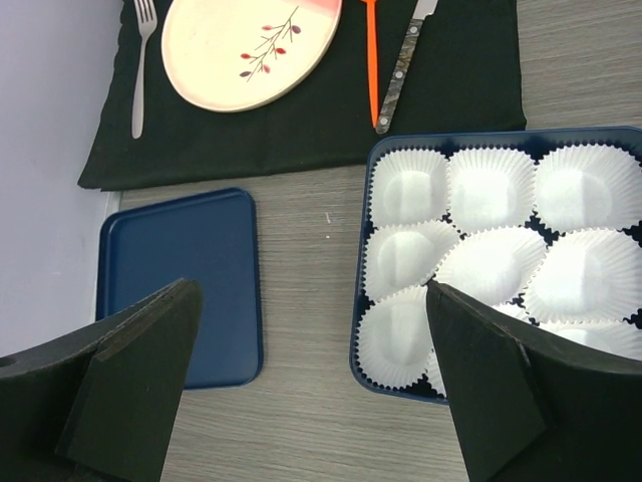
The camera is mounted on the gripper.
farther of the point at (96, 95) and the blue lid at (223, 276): point at (96, 95)
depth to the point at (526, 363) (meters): 0.080
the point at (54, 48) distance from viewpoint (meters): 0.432
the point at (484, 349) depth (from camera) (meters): 0.100
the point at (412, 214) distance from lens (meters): 0.325
